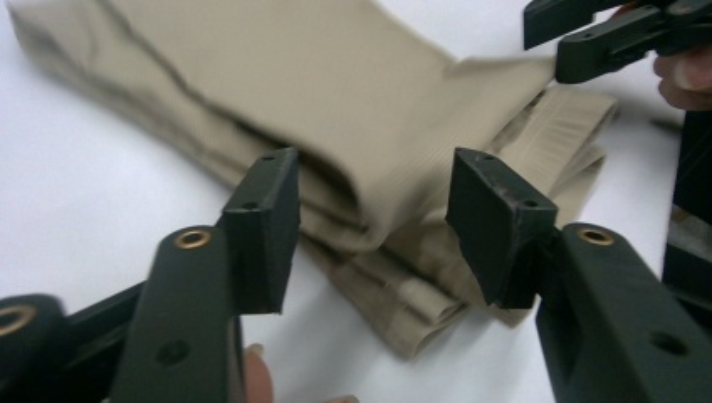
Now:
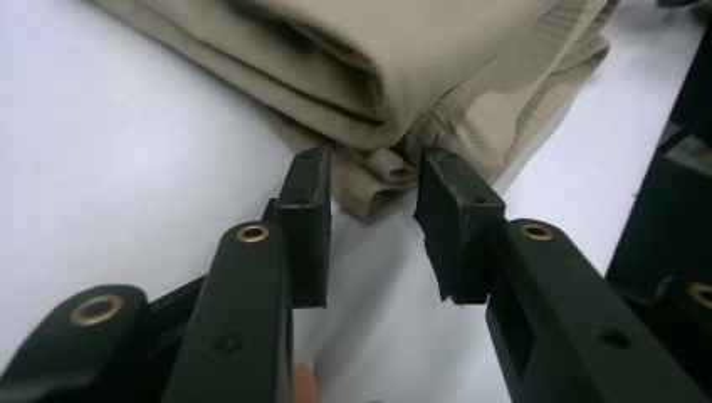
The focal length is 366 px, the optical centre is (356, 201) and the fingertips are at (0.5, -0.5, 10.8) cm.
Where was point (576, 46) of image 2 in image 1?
[576, 156]
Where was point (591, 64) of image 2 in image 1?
[591, 171]
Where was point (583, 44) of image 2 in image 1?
[582, 154]
